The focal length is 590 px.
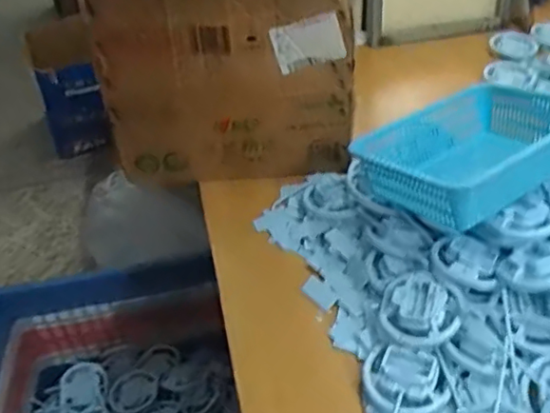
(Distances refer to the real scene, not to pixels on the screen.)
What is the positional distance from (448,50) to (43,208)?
162.2 cm

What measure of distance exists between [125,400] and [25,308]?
0.29 m

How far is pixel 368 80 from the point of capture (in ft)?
4.44

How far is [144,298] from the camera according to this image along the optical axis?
148.5 cm

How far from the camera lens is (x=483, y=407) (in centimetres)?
64.4

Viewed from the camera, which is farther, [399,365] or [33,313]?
[33,313]

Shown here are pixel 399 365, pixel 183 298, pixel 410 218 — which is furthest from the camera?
pixel 183 298

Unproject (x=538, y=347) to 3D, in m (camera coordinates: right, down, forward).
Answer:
(0.308, 0.166, 0.678)

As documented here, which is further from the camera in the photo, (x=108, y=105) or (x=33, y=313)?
(x=33, y=313)

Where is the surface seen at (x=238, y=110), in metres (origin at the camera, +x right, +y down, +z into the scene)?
(-0.056, -0.152, 0.941)

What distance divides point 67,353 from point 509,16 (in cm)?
135.6

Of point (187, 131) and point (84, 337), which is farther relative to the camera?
point (84, 337)

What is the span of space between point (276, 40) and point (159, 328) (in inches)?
34.91

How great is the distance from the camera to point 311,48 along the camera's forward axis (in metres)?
0.88

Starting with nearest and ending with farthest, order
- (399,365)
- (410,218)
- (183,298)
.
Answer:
(399,365), (410,218), (183,298)

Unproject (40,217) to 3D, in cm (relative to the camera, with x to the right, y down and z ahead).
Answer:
(-88.9, 3.6, 238.6)

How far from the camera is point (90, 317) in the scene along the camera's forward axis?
4.743ft

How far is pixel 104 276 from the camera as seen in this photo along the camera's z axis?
4.652 feet

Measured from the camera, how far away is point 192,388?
1.34 meters

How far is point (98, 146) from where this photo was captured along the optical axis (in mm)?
2523

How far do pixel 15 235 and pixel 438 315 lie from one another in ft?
6.05

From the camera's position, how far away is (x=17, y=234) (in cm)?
221.0

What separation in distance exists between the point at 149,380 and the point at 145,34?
82.9 centimetres
